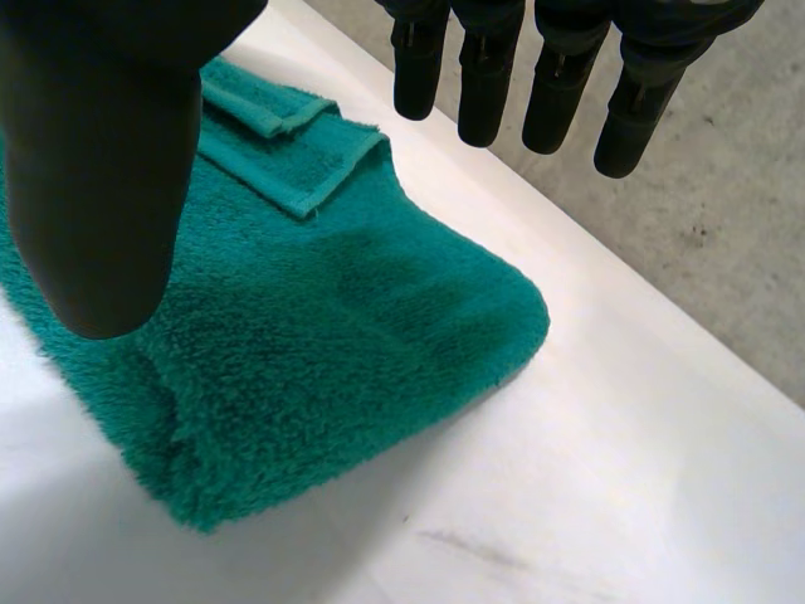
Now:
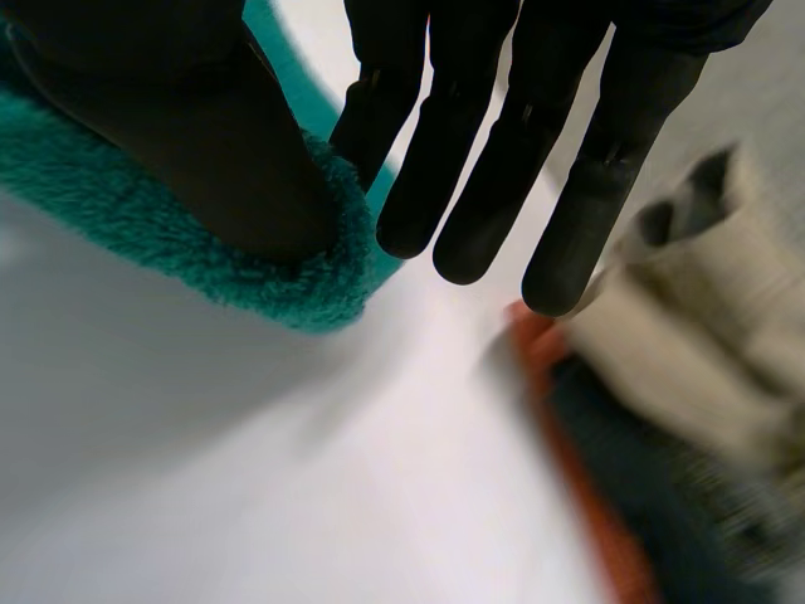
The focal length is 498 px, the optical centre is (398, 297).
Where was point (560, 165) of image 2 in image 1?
[748, 326]
